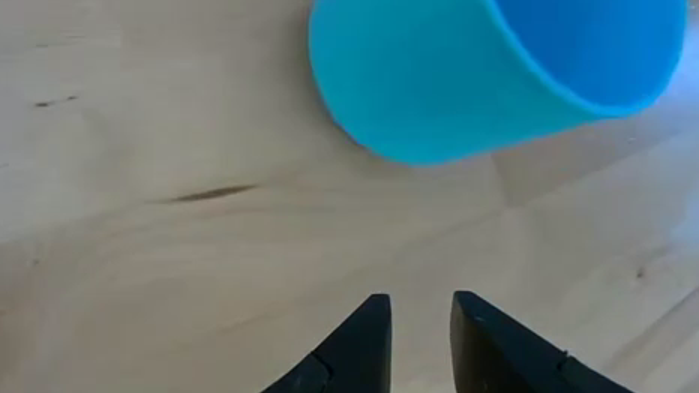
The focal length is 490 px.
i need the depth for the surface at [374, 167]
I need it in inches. 7.5
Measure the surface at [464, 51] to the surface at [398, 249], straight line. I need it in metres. 0.094
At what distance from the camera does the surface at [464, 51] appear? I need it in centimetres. 11.5
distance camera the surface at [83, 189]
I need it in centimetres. 14.3
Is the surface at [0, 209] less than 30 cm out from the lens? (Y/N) Y
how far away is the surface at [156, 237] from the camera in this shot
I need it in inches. 5.9
